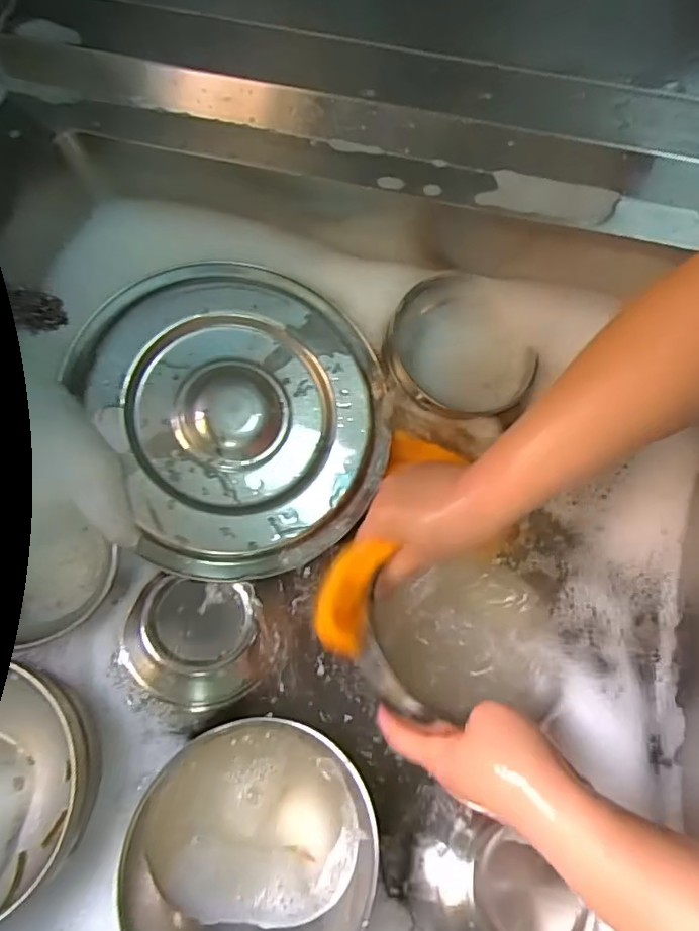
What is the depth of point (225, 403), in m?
0.433
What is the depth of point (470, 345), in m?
0.437
